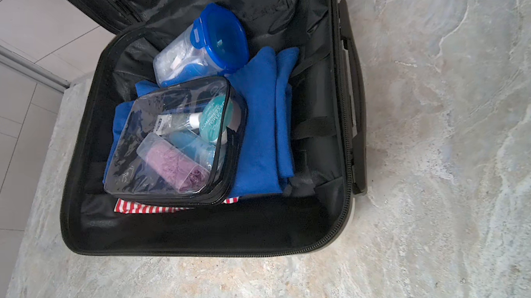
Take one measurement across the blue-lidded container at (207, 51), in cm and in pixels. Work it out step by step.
Physical span ~ 13.3 cm
Edges: (163, 50), (245, 33)
Span in the image = sqrt((245 - 163)**2 + (50 - 33)**2) = 84 px
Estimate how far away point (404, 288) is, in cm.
26.9
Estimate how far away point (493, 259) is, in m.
0.25
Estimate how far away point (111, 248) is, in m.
0.33
